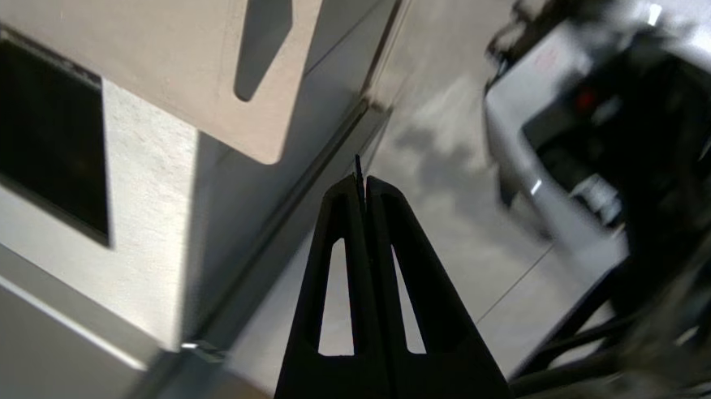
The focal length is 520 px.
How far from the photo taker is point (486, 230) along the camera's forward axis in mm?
1293

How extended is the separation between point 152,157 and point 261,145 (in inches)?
4.94

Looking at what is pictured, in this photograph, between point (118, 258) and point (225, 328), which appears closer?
point (118, 258)

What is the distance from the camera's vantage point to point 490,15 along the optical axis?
3.449 ft

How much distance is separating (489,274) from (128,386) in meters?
0.929

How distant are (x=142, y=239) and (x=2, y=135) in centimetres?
28.1

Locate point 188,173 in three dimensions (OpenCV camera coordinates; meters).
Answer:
(-0.149, -0.023, 0.456)

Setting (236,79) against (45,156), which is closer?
(236,79)

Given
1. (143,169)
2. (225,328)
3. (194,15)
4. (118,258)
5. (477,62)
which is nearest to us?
(194,15)

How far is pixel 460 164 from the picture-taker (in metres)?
1.242

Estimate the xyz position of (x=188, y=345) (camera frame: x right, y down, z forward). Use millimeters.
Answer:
(-256, 223, 774)

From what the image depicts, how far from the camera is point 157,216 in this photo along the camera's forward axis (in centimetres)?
52.3

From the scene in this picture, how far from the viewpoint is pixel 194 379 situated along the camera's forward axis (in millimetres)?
762

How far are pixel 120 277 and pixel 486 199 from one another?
86.8cm

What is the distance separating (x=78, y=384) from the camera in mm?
664

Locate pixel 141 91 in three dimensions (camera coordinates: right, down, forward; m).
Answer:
(-0.175, -0.089, 0.413)

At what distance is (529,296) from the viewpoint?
132.9cm

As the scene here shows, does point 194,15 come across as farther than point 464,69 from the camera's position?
No

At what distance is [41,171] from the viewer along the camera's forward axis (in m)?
0.646

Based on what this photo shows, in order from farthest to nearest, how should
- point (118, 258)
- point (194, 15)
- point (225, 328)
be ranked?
point (225, 328), point (118, 258), point (194, 15)

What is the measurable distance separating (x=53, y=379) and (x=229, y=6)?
0.585 meters

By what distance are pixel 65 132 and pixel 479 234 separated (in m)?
0.958

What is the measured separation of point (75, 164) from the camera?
0.667m
